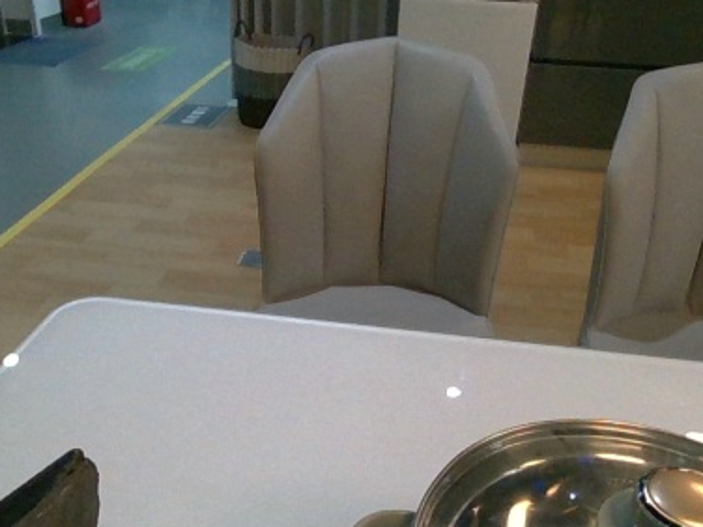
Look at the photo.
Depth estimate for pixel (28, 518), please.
3.1 in.
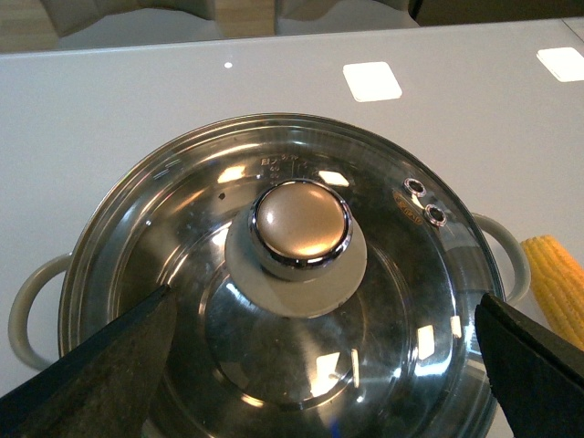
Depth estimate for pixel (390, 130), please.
18.7 in.
